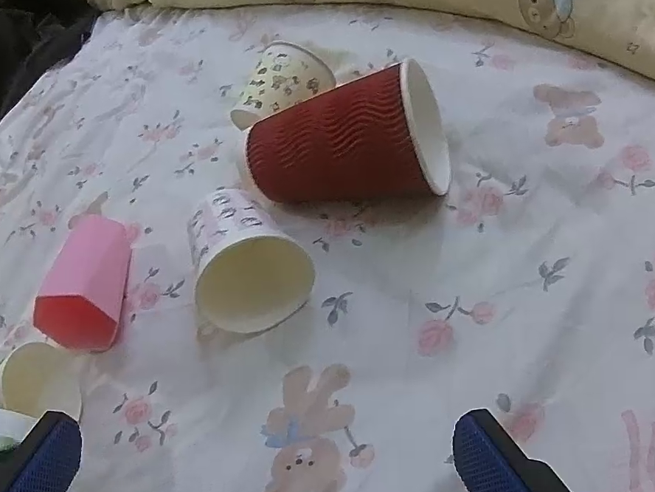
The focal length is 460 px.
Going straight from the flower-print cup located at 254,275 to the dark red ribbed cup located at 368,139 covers 3.9 inches.
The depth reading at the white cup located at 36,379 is 11.5 inches.
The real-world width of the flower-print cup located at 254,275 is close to 3.3 inches.
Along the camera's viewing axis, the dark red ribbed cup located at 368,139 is 9.4 inches out.
